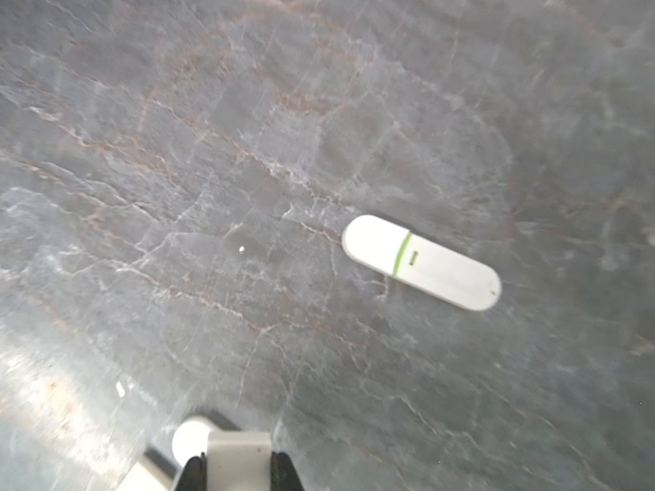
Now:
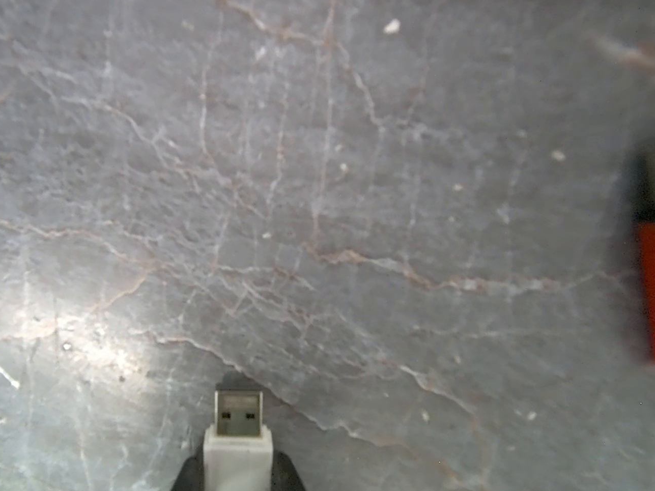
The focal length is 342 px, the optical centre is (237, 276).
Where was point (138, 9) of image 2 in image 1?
[353, 469]
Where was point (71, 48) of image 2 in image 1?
[310, 473]
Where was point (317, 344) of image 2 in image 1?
out of view
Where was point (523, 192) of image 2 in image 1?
out of view
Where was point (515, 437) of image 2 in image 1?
out of view
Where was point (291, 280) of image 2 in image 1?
out of view
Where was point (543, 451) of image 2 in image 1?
out of view
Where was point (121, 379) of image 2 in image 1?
out of view
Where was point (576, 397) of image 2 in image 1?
out of view
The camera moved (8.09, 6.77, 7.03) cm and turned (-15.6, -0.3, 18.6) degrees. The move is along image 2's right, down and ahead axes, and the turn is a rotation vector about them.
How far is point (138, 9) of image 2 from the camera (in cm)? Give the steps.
Same point in image 1: (353, 469)
Lens distortion: small, but non-square pixels can throw off triangulation
Estimated depth ≈ 7.3 cm
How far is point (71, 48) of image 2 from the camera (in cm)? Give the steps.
Same point in image 1: (310, 473)
Lens distortion: small, but non-square pixels can throw off triangulation
Estimated depth ≈ 7.5 cm
